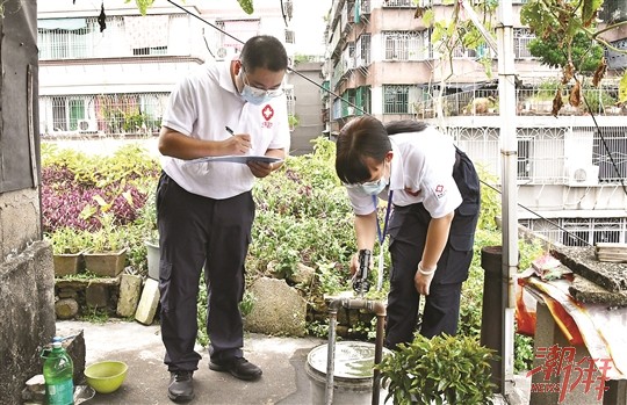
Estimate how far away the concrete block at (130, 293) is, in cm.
415.2
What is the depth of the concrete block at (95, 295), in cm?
415.2
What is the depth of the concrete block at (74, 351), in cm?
294.9
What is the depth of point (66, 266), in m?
4.242
